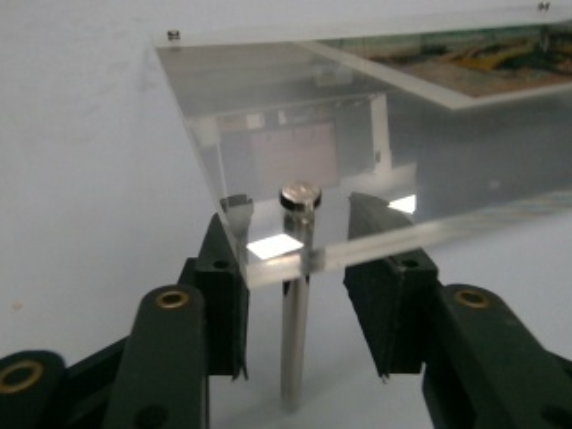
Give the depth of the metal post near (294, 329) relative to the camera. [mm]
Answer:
About 91 mm
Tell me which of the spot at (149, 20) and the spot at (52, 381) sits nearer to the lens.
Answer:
The spot at (52, 381)
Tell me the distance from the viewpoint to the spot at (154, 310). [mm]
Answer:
About 67 mm
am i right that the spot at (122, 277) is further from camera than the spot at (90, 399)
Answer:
Yes
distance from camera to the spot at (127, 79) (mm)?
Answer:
About 229 mm
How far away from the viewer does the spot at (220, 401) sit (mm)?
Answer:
About 116 mm
